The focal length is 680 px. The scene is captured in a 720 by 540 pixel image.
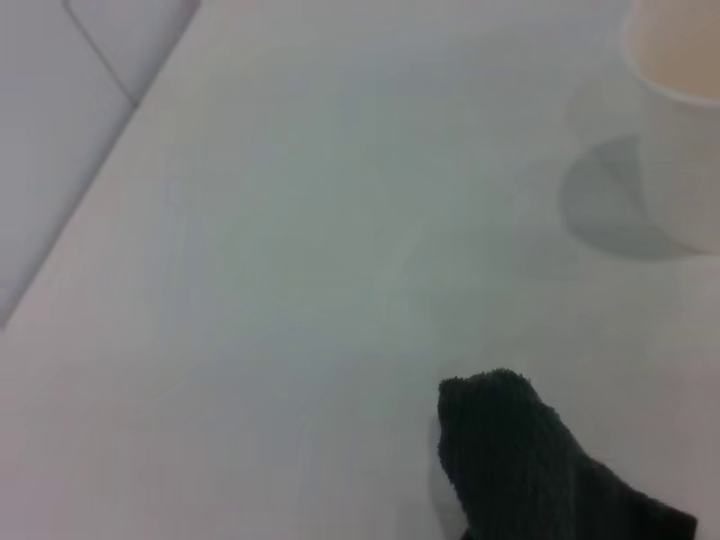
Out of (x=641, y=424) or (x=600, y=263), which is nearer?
(x=641, y=424)

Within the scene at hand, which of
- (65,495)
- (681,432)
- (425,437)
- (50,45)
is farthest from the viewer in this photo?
(50,45)

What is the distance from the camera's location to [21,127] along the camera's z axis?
0.37 metres

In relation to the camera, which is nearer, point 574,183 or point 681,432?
point 681,432

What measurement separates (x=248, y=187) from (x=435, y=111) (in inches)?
4.19

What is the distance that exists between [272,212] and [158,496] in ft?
0.48

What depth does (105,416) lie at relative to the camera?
0.967ft

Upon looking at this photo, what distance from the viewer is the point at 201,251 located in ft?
1.12

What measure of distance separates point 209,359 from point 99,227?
12.3 cm

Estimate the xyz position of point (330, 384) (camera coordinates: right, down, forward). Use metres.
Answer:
(-0.009, 0.045, 0.274)

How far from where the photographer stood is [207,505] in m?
0.26

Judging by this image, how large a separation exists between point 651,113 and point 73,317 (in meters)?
0.27

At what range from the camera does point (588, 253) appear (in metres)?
0.28

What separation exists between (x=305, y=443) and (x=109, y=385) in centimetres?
10.0

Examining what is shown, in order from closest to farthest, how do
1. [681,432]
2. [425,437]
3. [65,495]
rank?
1. [681,432]
2. [425,437]
3. [65,495]

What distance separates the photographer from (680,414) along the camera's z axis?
0.753 feet

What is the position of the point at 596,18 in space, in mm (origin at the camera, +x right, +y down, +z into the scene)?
(130, -136, 369)

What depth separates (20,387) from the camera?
12.53 inches

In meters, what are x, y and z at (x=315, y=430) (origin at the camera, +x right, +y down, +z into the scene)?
(-0.014, 0.060, 0.263)

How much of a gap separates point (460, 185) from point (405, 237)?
38mm

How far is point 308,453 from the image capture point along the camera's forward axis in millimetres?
258

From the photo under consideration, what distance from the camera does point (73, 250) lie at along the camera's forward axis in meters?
0.37

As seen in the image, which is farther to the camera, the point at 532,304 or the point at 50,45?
the point at 50,45
